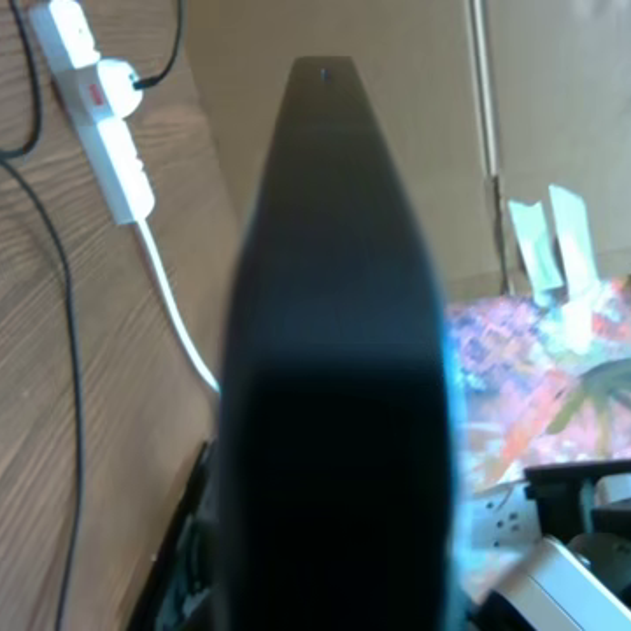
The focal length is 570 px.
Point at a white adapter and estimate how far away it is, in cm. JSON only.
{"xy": [95, 79], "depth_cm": 49.5}
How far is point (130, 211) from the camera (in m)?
0.57
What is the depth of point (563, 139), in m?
0.90
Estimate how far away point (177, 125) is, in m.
0.78
